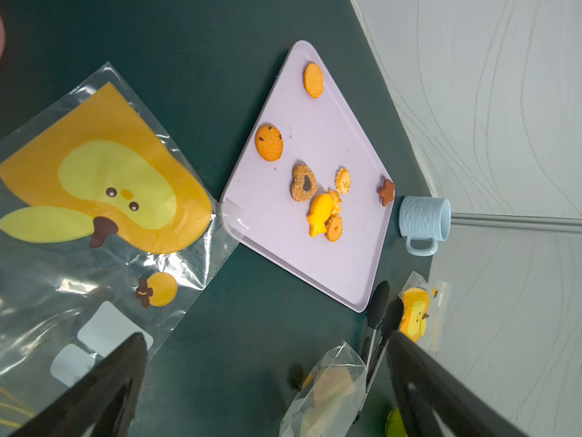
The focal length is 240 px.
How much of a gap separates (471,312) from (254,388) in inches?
29.09

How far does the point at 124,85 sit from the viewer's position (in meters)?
0.181

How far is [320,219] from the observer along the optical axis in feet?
1.197

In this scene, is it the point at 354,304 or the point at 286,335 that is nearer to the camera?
the point at 286,335

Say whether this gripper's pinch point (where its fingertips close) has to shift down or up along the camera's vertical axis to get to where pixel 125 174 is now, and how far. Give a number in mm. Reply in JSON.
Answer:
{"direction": "up", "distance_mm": 80}

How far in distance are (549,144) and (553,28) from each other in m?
0.251

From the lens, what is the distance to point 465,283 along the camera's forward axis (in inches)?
32.29

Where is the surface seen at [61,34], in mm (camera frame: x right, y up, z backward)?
(-160, 120, -151)

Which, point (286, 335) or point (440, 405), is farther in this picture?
point (286, 335)

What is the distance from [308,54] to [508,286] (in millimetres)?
822

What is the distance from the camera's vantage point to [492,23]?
399mm

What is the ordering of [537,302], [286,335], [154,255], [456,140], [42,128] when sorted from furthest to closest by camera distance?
[537,302] > [456,140] > [286,335] > [154,255] > [42,128]

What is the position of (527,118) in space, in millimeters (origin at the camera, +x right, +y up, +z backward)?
(453, 181, -518)

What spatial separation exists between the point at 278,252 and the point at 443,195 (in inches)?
28.38

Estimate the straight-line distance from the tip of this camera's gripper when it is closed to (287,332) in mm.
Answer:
269

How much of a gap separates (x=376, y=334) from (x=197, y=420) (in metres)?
0.402

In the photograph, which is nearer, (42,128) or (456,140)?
(42,128)

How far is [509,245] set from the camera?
2.646ft

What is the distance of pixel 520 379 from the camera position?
670 millimetres

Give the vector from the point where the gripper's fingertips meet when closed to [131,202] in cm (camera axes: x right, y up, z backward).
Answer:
(-11.9, 6.0, -8.9)

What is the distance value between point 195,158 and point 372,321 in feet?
1.474

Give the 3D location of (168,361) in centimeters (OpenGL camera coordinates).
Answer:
(-11.7, -12.7, -22.5)

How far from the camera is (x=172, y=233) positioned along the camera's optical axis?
8.27 inches

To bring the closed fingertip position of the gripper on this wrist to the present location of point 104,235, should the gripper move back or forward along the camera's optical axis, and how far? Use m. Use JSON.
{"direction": "forward", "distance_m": 0.080}

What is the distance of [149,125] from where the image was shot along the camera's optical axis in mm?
194

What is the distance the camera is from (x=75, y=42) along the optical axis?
0.156 meters

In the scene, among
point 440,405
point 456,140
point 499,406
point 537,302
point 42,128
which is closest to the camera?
point 440,405
